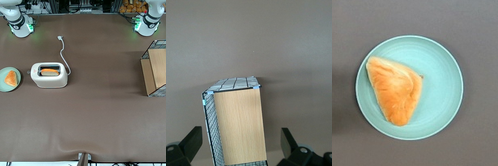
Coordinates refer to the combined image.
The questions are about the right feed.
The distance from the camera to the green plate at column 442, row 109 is 23.7 inches.
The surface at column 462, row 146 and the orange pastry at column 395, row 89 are 7.3 inches apart.
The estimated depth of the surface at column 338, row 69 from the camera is 23.1 inches.
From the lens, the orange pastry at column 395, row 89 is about 21.8 inches away.
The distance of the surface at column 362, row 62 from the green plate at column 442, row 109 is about 6.9 inches.
